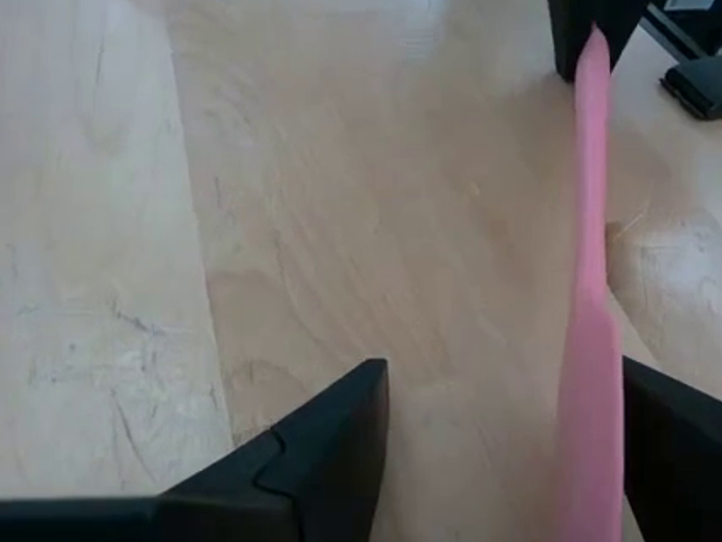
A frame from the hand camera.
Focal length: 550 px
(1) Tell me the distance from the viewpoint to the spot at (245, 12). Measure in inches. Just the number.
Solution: 7.7
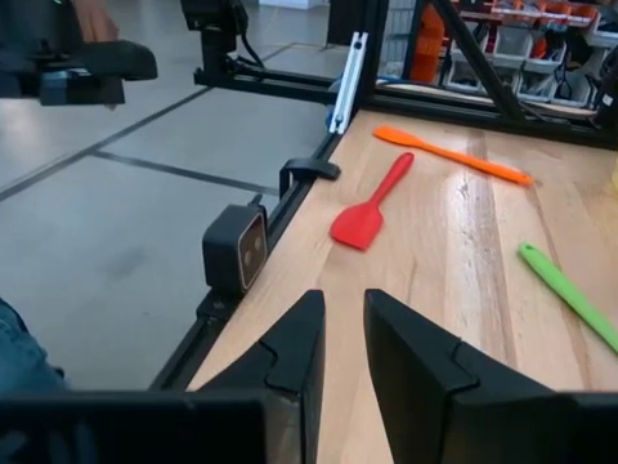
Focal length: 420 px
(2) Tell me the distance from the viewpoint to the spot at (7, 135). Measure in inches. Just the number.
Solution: 91.6
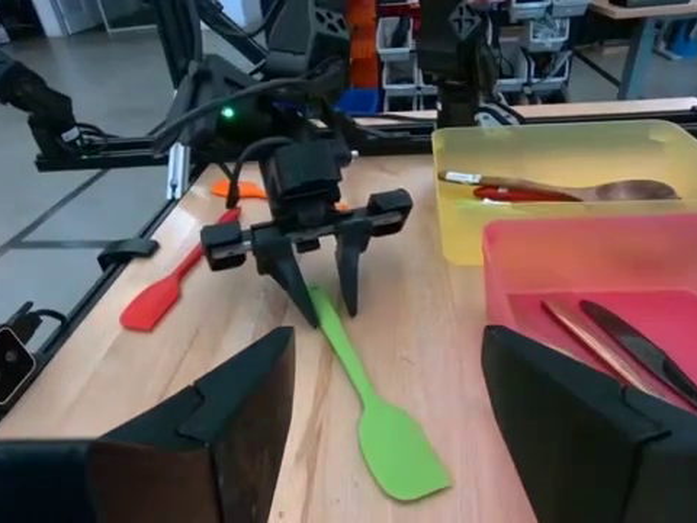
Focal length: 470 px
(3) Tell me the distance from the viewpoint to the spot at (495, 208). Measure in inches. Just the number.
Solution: 15.2
